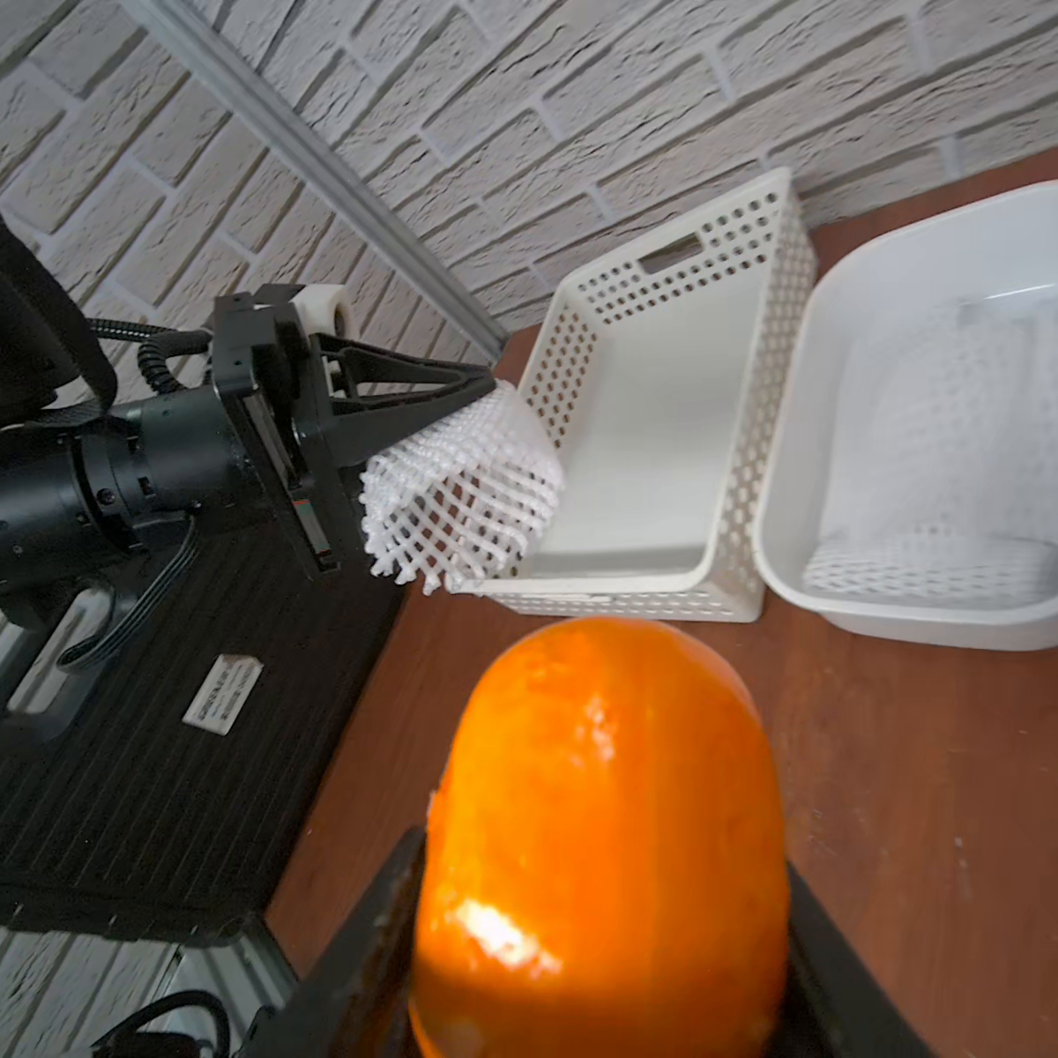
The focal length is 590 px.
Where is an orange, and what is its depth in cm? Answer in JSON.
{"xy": [601, 909], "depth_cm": 5.8}
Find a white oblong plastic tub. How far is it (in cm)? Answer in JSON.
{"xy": [1054, 236], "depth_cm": 33.2}
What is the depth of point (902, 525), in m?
0.31
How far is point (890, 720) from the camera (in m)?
0.31
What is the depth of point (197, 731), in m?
0.53
